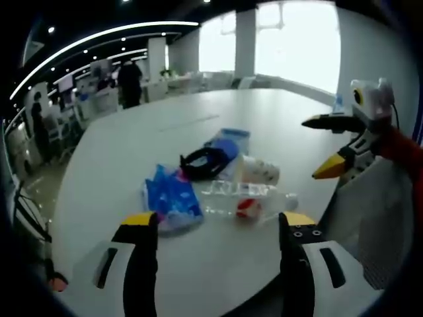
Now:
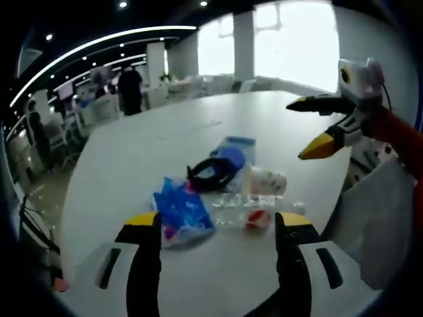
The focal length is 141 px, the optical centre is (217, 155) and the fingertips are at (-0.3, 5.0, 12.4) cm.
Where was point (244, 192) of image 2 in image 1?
[235, 180]
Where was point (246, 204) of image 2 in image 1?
[236, 192]
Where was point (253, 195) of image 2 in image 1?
[244, 183]
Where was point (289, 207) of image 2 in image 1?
[282, 198]
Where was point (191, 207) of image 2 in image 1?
[183, 196]
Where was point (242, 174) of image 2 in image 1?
[234, 164]
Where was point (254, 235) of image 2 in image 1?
[244, 224]
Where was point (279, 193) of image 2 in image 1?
[272, 183]
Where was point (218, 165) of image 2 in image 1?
[211, 155]
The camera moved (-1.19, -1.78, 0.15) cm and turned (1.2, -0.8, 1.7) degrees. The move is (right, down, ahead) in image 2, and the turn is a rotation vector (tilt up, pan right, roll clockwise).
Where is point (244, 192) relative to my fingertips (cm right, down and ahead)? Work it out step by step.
Match in image 1: (235, 180)
Lens distortion: small
With the camera's turn undone = (235, 180) rotated by (-1.2, 0.8, -1.7) degrees = (238, 183)
Shift in y = 183 - 192 = -9 px, too small to triangulate
Depth ≈ 27.9 cm
Right of the camera ≈ 5.6 cm
Down from the camera ≈ 7.7 cm
Offset = (right, down, depth) - fingertips = (5.6, 7.7, 27.9) - (-0.3, 5.0, 12.4) = (5.9, 2.7, 15.5) cm
Between the fingers? no
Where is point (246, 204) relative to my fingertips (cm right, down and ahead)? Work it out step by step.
Match in image 1: (236, 192)
Lens distortion: too large to triangulate
Depth ≈ 21.7 cm
Right of the camera ≈ 4.9 cm
Down from the camera ≈ 8.0 cm
Offset = (right, down, depth) - fingertips = (4.9, 8.0, 21.7) - (-0.3, 5.0, 12.4) = (5.2, 3.0, 9.3) cm
Between the fingers? no
